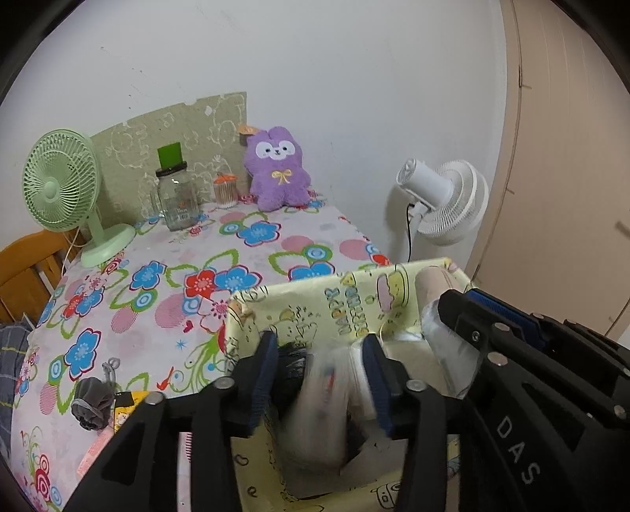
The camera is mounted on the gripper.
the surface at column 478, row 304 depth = 10cm
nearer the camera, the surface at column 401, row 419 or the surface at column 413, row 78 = The surface at column 401, row 419
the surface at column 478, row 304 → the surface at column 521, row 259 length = 111cm
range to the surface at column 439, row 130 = 68cm
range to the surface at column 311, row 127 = 57cm
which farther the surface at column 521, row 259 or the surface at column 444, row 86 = The surface at column 521, row 259
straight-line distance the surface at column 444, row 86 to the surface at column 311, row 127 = 53cm
